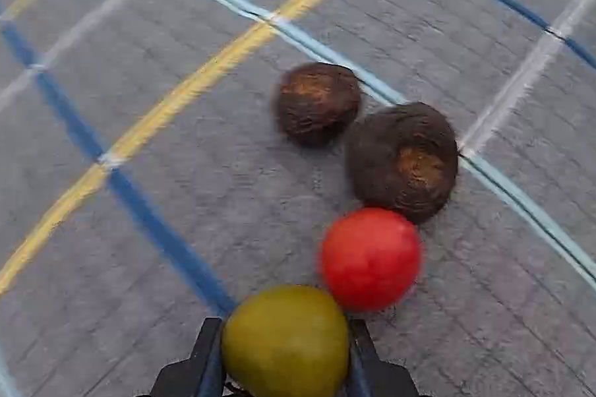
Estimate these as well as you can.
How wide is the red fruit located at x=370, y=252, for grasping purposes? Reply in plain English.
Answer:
0.031 m
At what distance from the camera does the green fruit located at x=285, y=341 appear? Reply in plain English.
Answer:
0.102 m from the camera.
